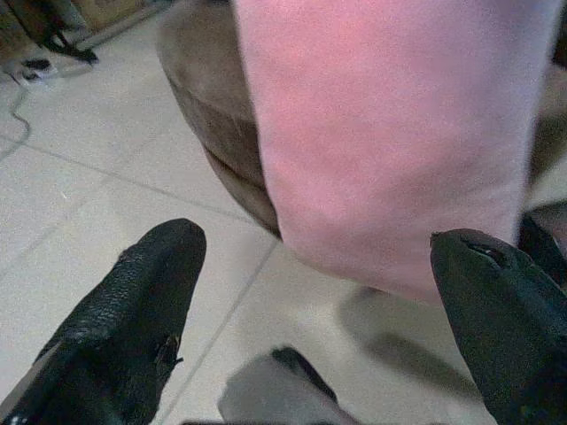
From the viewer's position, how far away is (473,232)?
95mm

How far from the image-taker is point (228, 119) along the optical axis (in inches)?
20.74

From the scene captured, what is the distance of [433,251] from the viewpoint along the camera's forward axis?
0.107 metres

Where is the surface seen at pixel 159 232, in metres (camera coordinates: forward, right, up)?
(0.085, -0.031, -0.005)

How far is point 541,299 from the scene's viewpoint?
0.065 metres

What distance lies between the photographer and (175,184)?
36.97 inches

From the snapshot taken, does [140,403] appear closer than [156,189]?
Yes

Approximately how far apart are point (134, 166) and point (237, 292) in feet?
1.754

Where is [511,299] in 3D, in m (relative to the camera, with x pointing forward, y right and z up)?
(0.068, 0.042, -0.017)

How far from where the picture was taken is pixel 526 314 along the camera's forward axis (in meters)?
0.065

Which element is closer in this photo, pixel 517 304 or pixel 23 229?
pixel 517 304

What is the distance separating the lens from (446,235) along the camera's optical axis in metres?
0.097

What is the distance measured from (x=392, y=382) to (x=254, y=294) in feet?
0.949

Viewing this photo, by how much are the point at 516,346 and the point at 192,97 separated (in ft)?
1.879

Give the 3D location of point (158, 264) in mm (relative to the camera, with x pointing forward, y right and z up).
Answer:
(72, -26, -11)

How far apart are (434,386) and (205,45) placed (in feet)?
2.045

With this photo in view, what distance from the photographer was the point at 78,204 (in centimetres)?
94.7

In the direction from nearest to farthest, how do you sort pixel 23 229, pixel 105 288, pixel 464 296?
1. pixel 105 288
2. pixel 464 296
3. pixel 23 229

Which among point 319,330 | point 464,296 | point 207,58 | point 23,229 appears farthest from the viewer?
point 23,229

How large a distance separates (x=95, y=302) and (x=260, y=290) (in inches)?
26.02

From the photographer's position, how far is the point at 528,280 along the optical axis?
0.225 ft

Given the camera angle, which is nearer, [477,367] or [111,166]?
[477,367]
